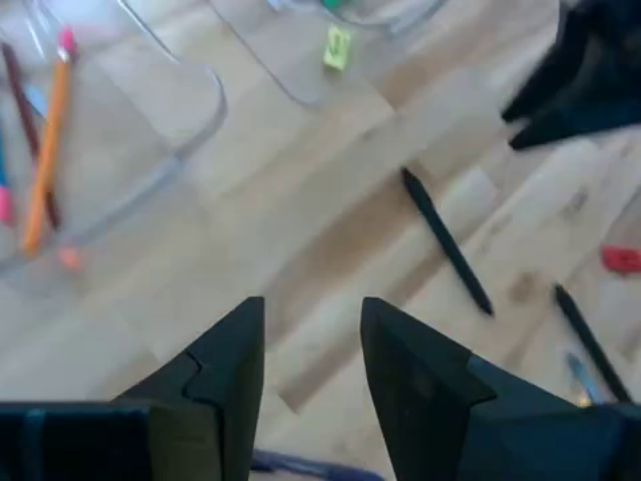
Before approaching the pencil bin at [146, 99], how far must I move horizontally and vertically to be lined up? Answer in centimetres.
11.9 cm left, 4.6 cm up.
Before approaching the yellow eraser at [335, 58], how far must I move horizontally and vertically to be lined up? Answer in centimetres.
4.0 cm right, 8.1 cm up.
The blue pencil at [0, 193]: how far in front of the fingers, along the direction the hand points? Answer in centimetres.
About 18.9 cm.
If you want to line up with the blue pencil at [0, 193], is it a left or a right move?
Left.
